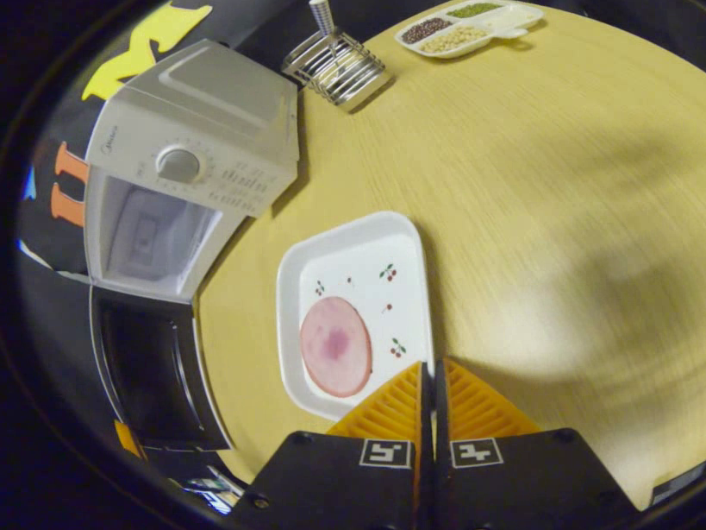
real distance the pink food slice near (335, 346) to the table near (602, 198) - 21 cm
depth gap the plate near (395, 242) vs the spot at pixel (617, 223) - 9 cm
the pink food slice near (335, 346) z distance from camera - 21 cm
